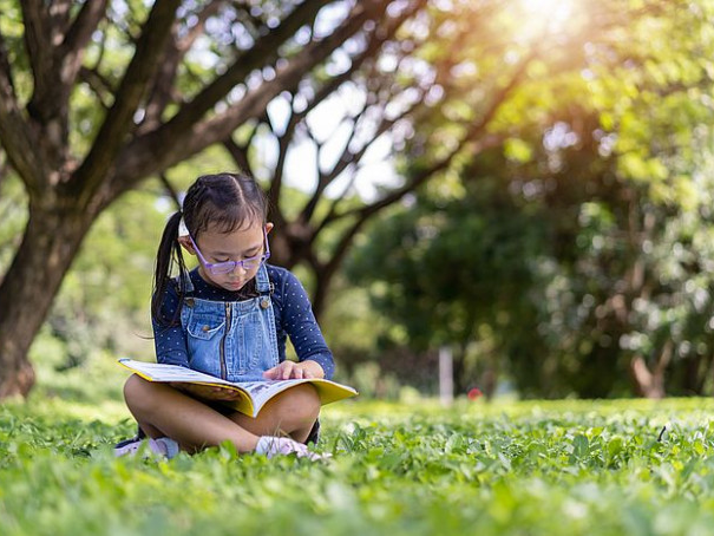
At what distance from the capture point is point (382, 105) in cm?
1423

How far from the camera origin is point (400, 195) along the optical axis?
13.8 meters

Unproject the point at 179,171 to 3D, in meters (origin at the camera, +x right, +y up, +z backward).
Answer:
(-3.73, 2.03, -20.61)

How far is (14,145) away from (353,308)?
27924 millimetres

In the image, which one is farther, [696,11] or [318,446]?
[696,11]

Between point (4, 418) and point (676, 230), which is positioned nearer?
point (4, 418)

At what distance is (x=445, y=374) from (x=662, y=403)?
30790 millimetres

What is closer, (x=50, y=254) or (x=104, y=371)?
(x=50, y=254)

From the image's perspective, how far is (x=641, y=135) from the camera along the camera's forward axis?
13.6m

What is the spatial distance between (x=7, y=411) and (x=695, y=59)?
8.40 metres

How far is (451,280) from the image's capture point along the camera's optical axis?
2136 cm

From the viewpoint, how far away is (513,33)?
13.0 m

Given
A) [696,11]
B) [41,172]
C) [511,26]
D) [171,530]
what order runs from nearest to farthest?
[171,530] → [41,172] → [696,11] → [511,26]

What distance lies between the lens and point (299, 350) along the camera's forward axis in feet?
13.2

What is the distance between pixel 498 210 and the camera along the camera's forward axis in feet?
66.3

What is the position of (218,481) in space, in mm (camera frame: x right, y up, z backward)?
(-335, -517, -2375)

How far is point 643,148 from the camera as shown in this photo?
46.3 feet

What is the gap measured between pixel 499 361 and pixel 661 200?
7791 millimetres

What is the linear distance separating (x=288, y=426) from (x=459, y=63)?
1073 centimetres

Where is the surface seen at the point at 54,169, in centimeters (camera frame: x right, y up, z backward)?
(-255, 83, -824)

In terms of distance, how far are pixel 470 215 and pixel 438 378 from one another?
2549cm

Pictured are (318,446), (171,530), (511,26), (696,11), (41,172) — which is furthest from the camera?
(511,26)

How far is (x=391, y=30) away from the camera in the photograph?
36.9 feet
